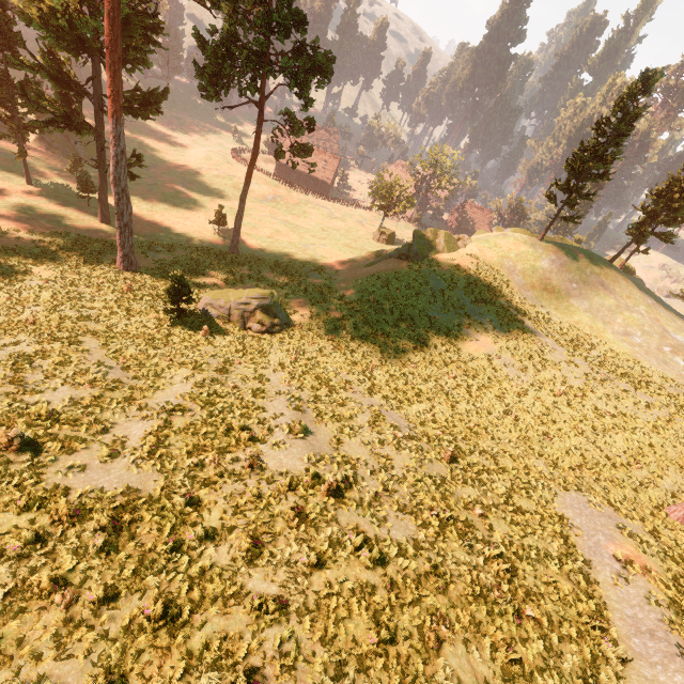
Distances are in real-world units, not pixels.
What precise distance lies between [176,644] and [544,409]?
21386 mm

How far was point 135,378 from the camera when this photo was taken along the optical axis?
15672 mm

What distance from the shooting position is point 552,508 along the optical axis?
14672mm

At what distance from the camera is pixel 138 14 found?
26094mm

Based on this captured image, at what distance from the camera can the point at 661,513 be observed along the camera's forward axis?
1577 centimetres

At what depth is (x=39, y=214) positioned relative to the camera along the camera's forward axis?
3133cm

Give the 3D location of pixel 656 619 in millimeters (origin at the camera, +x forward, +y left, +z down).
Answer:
(10156, -9347, 8236)

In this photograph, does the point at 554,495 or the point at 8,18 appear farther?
the point at 8,18

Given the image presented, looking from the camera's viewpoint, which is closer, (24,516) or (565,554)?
(24,516)

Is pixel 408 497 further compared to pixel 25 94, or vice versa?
pixel 25 94

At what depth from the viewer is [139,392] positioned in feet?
47.9

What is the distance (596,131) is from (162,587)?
46.2m

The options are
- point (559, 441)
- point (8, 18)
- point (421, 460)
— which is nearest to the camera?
point (421, 460)

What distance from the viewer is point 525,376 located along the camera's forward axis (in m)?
23.7

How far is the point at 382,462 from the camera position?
45.0 feet

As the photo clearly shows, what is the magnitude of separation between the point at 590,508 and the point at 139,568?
17.2m

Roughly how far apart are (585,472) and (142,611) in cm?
1948

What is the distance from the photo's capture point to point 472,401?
2156cm

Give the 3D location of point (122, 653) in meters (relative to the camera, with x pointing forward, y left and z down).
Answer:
(6.31, 4.05, 5.75)

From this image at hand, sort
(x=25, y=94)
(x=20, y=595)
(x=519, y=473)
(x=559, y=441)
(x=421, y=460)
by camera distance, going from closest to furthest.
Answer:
(x=20, y=595)
(x=421, y=460)
(x=519, y=473)
(x=559, y=441)
(x=25, y=94)

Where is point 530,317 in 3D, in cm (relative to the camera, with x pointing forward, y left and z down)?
(3083, -1700, -217)

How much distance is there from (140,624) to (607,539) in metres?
15.8

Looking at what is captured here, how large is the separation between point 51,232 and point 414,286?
105ft
